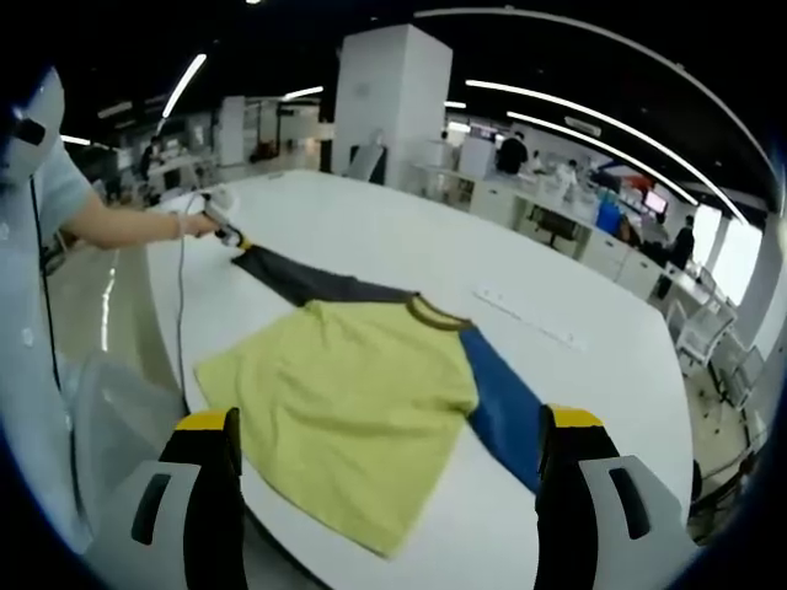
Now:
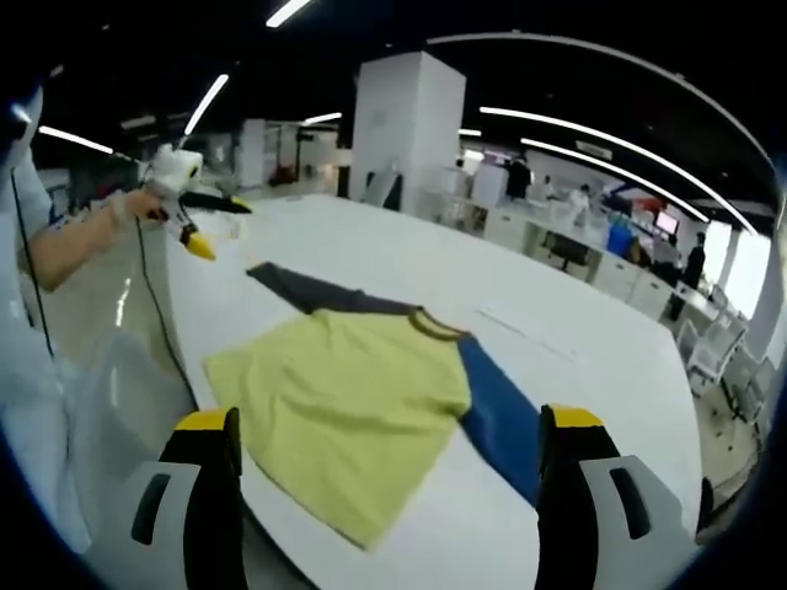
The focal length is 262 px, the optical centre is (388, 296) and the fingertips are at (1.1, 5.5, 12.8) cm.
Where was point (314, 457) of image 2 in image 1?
[321, 467]
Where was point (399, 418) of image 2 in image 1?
[405, 420]
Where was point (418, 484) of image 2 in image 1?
[431, 489]
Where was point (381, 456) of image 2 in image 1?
[390, 461]
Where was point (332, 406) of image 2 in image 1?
[334, 409]
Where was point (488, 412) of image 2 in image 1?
[496, 408]
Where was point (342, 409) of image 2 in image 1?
[345, 413]
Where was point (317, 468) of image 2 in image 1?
[326, 479]
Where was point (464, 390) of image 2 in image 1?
[469, 384]
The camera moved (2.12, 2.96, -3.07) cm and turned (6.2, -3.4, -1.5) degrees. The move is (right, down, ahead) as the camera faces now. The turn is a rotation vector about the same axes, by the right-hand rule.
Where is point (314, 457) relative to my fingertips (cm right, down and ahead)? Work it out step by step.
Match in image 1: (321, 467)
Lens distortion: too large to triangulate
Depth by eye: about 25.5 cm
Right of the camera: about -8.7 cm
Down from the camera: about 19.0 cm
From the fingertips = (right, down, depth) - fingertips = (-8.7, 19.0, 25.5) - (1.1, 5.5, 12.8) = (-9.8, 13.5, 12.7) cm
Between the fingers? no
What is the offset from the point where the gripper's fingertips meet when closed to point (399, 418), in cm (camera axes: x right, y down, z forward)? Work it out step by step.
Match in image 1: (405, 420)
Lens distortion: small
With the camera's turn undone = (405, 420) rotated by (-6.2, 3.4, 1.5) degrees = (418, 458)
Shift in y = 458 - 418 = 40 px
Pixels from centre = 458 - 296 = 162 px
Depth = (focal length * move down - pixels from centre * move ahead) / shift = (262 * 2.96 - 162 * (-3.07)) / 40 = (775.52 - (-497.34)) / 40 = 1272.86 / 40 = 31.8 cm
Right of the camera: about 1.3 cm
Down from the camera: about 16.1 cm
From the fingertips = (right, down, depth) - fingertips = (1.3, 16.1, 31.8) - (1.1, 5.5, 12.8) = (0.2, 10.6, 19.0) cm
Between the fingers? no
